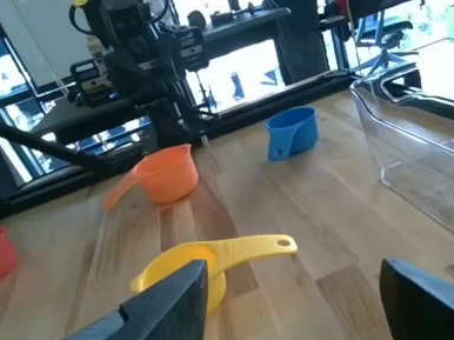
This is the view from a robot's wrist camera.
> Which sideways direction is toward the orange measuring cup at (x=165, y=173) for the gripper, left or right?
A: left
B: right
A
> Locate the blue cup at (x=293, y=125) first; is the orange measuring cup at (x=165, y=173) on its left or right side in the image?
A: left
B: right
A
